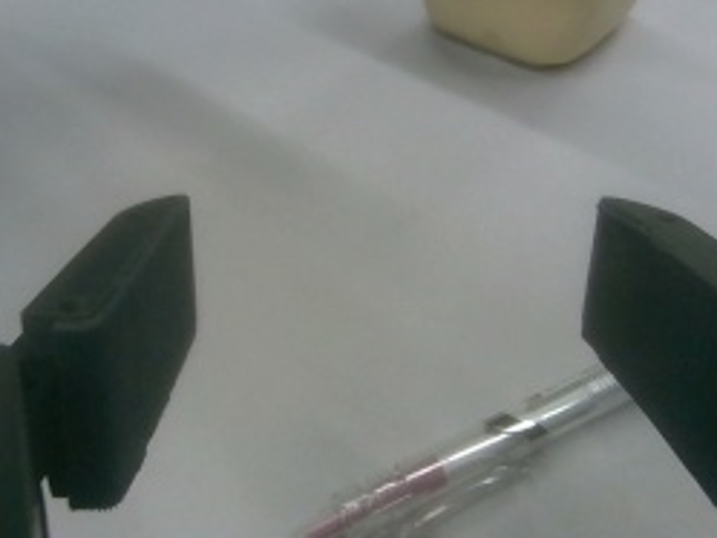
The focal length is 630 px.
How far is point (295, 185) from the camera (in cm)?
23.8
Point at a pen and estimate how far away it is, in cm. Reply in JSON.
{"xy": [470, 467], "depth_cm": 15.3}
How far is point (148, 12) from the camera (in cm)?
34.2
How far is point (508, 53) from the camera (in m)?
0.282
